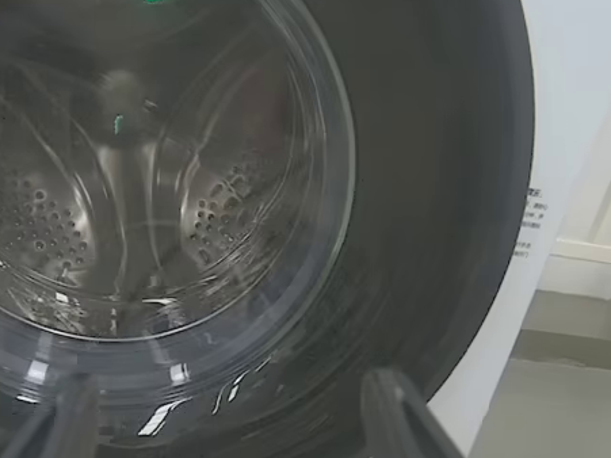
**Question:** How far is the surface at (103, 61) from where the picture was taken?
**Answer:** It's 40.4 cm away.

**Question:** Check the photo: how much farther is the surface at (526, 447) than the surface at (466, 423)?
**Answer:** Roughly 64.0 cm farther from the camera.

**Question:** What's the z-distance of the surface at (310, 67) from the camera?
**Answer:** It's about 40.1 cm away.

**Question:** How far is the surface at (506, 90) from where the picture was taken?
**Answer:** Its depth is about 38.2 cm.

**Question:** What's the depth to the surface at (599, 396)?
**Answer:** Estimated at 141.2 cm.

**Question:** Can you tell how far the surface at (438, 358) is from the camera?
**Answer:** Around 42.9 cm.

